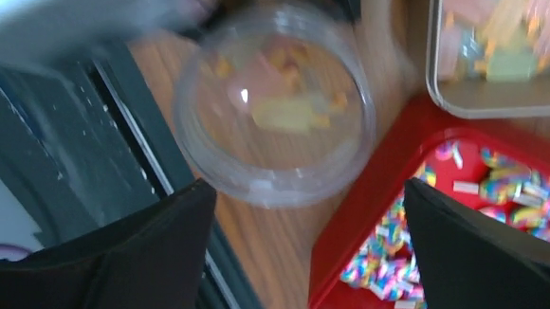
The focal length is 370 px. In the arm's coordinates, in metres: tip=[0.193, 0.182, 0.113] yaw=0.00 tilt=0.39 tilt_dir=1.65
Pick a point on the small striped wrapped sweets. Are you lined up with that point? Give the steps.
Small striped wrapped sweets: pixel (502, 190)
Going straight down, the gripper lands at: (307, 184)
Offset right in the picture ≈ 0.132 m
Offset up in the picture ≈ -0.068 m
Picture right, in the arm's axes = (cos(yaw), sin(yaw)) = (cos(0.00), sin(0.00)) = (1.000, 0.000)
Picture up, in the arm's axes = (-sin(yaw), cos(yaw)) = (0.000, 1.000)
Move = offset right · picture right + offset up · picture up = 0.132 · (1.000, 0.000) + (-0.068) · (0.000, 1.000) = (0.132, -0.068) m
New position = tip + move = (0.193, 0.182) + (0.132, -0.068) = (0.325, 0.114) m
Length of the move = √(0.132² + (-0.068)²) = 0.148 m
Lined up (within 0.02 m)? 0.148 ≥ 0.02, so no
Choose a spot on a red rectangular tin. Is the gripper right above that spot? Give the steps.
Red rectangular tin: pixel (332, 304)
Going straight down, the gripper lands at: (307, 184)
Offset right in the picture ≈ 0.016 m
Offset up in the picture ≈ -0.168 m
Picture right, in the arm's axes = (cos(yaw), sin(yaw)) = (cos(0.00), sin(0.00)) = (1.000, 0.000)
Picture up, in the arm's axes = (-sin(yaw), cos(yaw)) = (0.000, 1.000)
Move = offset right · picture right + offset up · picture up = 0.016 · (1.000, 0.000) + (-0.168) · (0.000, 1.000) = (0.016, -0.168) m
New position = tip + move = (0.193, 0.182) + (0.016, -0.168) = (0.209, 0.014) m
Length of the move = √(0.016² + (-0.168)²) = 0.169 m
Lined up (within 0.02 m)? 0.169 ≥ 0.02, so no
